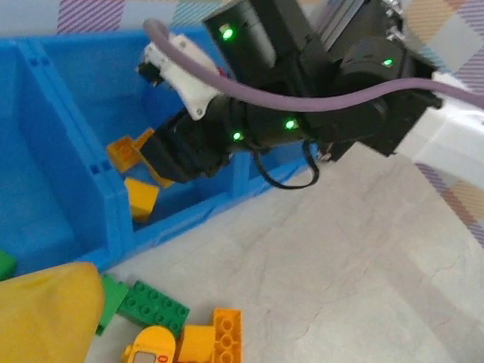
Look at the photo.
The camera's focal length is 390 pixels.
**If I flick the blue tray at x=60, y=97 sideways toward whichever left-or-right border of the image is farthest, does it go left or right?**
Right.

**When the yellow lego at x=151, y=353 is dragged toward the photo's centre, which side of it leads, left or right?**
Right.

